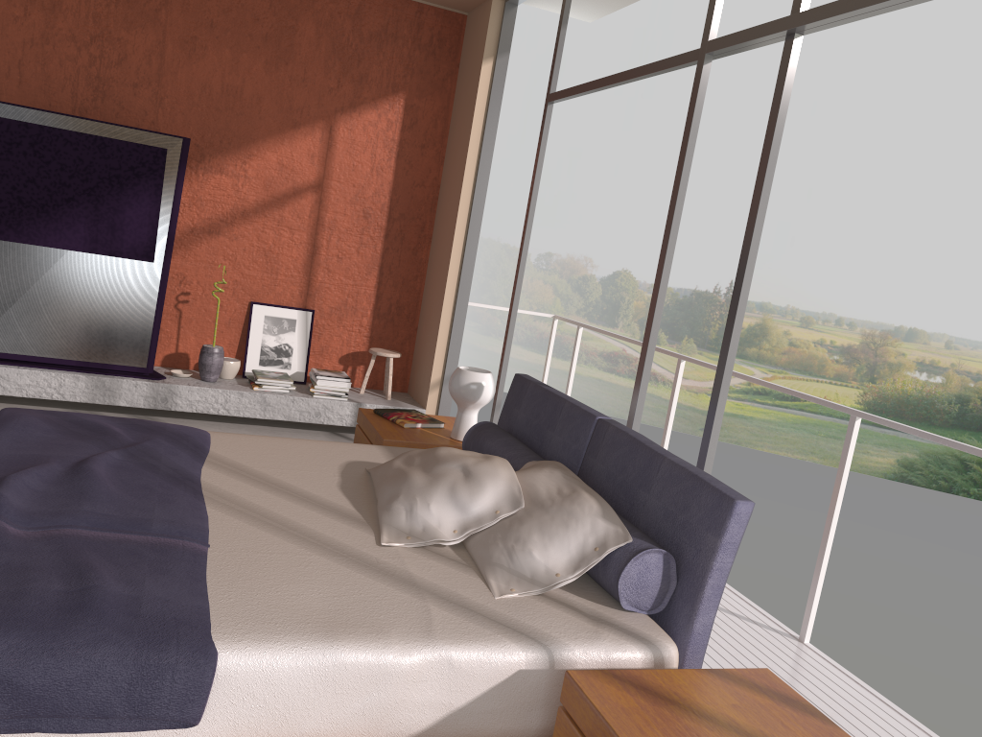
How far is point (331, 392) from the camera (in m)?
6.086
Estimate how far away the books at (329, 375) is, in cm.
608.0
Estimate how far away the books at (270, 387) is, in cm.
597.5
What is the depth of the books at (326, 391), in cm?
606.8
